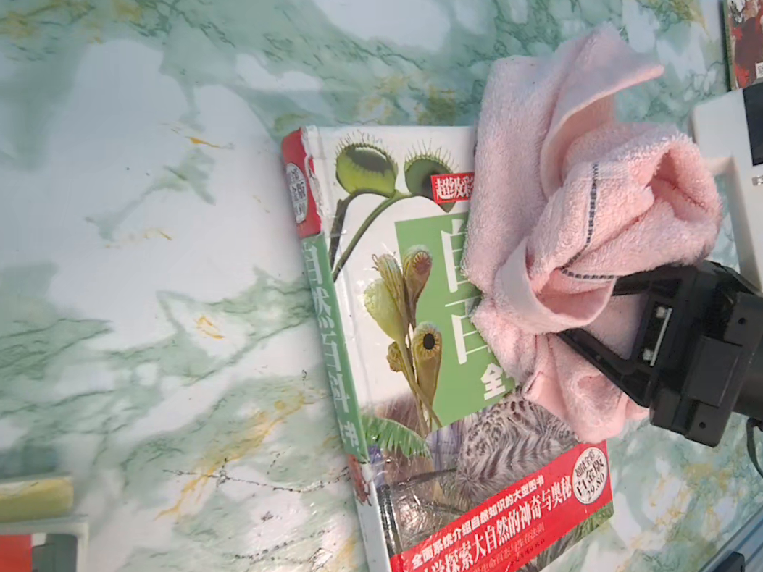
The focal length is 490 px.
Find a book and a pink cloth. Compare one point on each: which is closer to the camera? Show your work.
Book: at (482, 489), depth ≈ 27.9 cm
Pink cloth: at (598, 203), depth ≈ 21.3 cm
Depths: 21.3 < 27.9
Closer: pink cloth
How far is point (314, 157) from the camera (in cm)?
20.9
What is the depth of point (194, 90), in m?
0.198
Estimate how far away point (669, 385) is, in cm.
23.0
